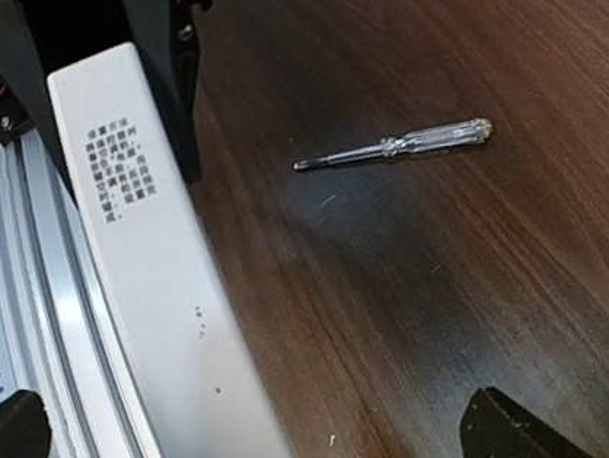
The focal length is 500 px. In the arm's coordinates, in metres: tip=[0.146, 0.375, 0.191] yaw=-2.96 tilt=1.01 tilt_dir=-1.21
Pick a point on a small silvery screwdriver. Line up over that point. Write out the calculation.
Small silvery screwdriver: at (466, 133)
Where the gripper would land: (266, 429)
Gap right in the picture ≈ 0.096 m
Gap up in the picture ≈ 0.170 m
Picture right, in the arm's axes = (cos(yaw), sin(yaw)) = (cos(-2.96), sin(-2.96)) = (-0.984, -0.181)
Picture up, in the arm's axes = (-sin(yaw), cos(yaw)) = (0.181, -0.984)
Move = gap right * picture right + gap up * picture up = 0.096 * (-0.984, -0.181) + 0.170 * (0.181, -0.984) = (-0.064, -0.185) m
Target = tip + move = (0.146, 0.375) + (-0.064, -0.185) = (0.082, 0.190) m
Length of the move = sqrt((-0.064)^2 + (-0.185)^2) = 0.196 m
Lined up before moving (within 0.02 m)? 0.196 >= 0.02, so no
